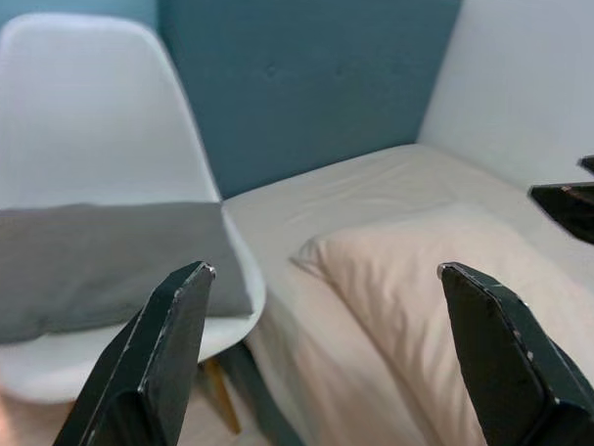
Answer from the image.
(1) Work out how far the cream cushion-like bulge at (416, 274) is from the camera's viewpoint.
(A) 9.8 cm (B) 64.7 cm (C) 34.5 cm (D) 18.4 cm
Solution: (B)
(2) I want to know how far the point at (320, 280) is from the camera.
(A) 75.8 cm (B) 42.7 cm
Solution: (A)
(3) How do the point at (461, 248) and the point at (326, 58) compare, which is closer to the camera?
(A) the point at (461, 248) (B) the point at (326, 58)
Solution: (A)
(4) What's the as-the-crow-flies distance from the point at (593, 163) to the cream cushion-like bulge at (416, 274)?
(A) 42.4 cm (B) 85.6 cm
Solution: (A)
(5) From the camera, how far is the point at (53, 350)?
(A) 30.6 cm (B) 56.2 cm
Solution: (B)
